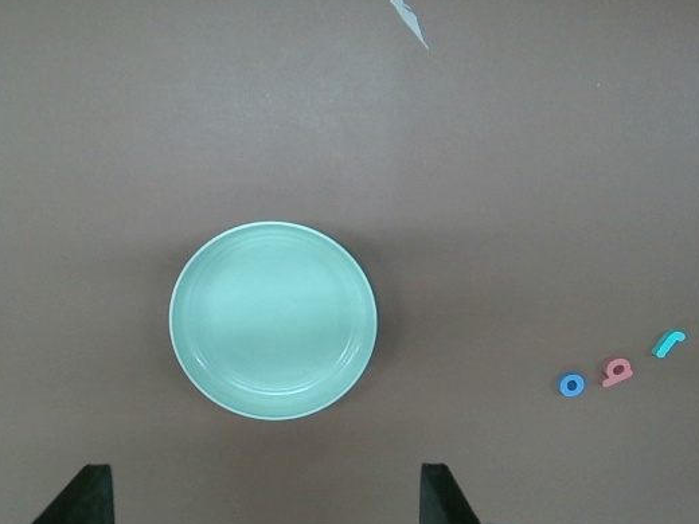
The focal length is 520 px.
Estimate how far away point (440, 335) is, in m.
0.524
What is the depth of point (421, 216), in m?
0.498
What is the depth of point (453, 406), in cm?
54.1
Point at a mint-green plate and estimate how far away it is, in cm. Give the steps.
Pixel: (272, 313)
Edges: (201, 248), (344, 392)
Size in the image = √((344 − 201)² + (392 − 248)²) = 203 px
Actual size ≈ 19.7 cm
Depth = focal length × actual size / size in the image = 520 × 19.7 / 203 = 50.5 cm
